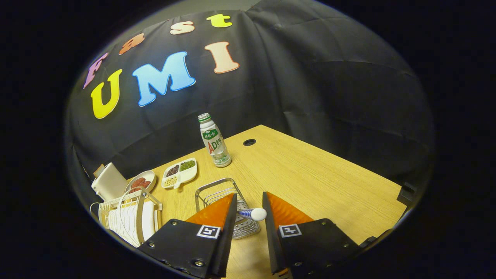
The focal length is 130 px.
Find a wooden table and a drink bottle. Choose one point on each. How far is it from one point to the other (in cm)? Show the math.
Wooden table: at (310, 174), depth ≈ 26.4 cm
Drink bottle: at (214, 141), depth ≈ 35.1 cm
Difference in the image plane ≈ 25.8 cm
Depth difference = 35.1 − 26.4 = 8.7 cm
Straight-line distance = √(difference in the image plane² + depth difference²) = √(25.8² + 8.7²) = 27.2 cm
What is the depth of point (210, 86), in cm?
64.7
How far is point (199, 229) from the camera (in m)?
0.06
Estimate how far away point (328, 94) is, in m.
0.51
